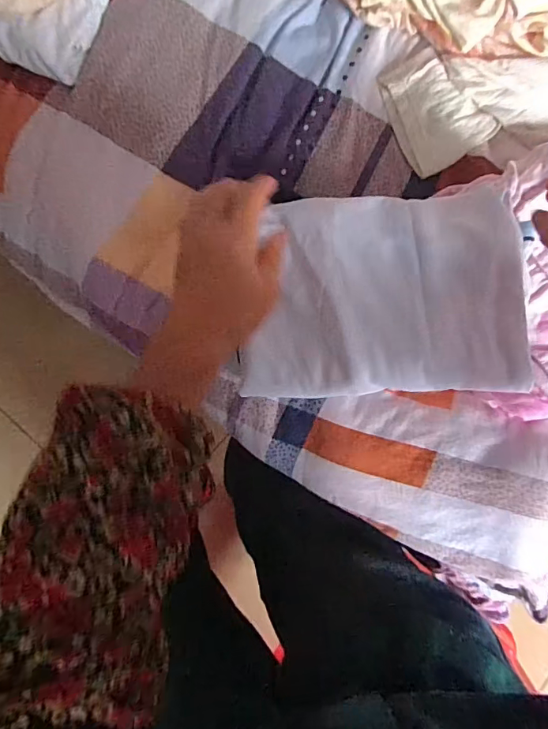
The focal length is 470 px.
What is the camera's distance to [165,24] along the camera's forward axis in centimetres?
50.1

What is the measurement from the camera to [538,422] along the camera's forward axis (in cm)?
41.5

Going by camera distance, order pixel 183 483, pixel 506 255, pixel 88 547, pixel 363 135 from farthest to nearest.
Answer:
pixel 363 135
pixel 506 255
pixel 183 483
pixel 88 547

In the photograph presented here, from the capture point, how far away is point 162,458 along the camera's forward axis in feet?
0.905

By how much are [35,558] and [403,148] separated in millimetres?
468

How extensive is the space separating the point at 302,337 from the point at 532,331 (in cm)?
22.8

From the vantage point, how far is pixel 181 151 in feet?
1.623

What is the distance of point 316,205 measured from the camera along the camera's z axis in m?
0.421

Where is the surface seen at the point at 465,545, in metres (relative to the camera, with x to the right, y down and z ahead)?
(0.169, 0.156, 0.397)

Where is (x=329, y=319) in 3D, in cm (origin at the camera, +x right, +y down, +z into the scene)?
(5.2, -4.0, 41.0)

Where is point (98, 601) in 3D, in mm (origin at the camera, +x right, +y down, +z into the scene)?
(-82, 114, 249)

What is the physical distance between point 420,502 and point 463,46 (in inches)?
17.34

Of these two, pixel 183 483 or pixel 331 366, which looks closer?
pixel 183 483

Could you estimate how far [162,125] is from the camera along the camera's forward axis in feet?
1.625

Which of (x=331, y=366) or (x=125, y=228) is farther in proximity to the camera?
(x=125, y=228)

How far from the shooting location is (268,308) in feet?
1.113

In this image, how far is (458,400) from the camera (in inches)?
16.98

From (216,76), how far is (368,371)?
0.359m

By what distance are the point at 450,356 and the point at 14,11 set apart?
53.1 cm

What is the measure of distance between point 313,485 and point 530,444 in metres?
0.205

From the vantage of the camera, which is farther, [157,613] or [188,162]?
[188,162]

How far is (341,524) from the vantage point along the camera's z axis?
1.443 feet

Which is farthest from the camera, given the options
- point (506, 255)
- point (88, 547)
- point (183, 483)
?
point (506, 255)
